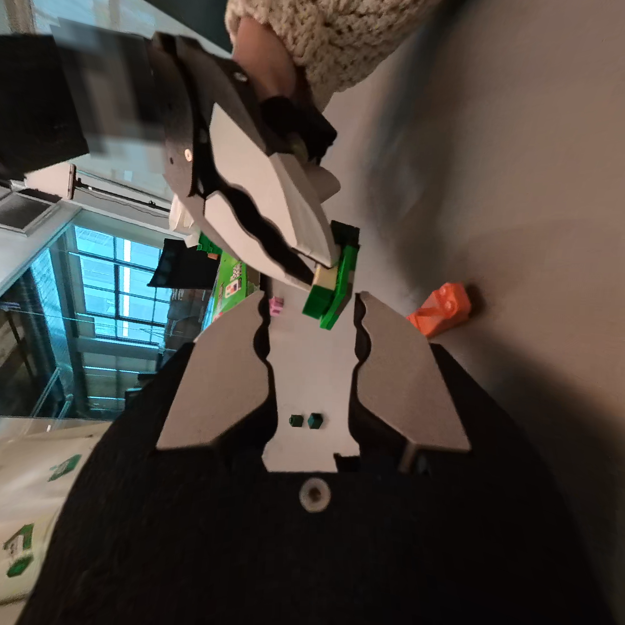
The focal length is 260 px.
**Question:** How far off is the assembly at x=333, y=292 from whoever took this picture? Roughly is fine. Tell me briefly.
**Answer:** Somewhere near 5 inches.

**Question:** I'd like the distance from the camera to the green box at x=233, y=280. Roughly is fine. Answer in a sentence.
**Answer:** The green box at x=233, y=280 sits about 18 inches away.

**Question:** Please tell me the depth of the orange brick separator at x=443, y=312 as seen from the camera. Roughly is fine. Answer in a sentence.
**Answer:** It's 5 inches away.

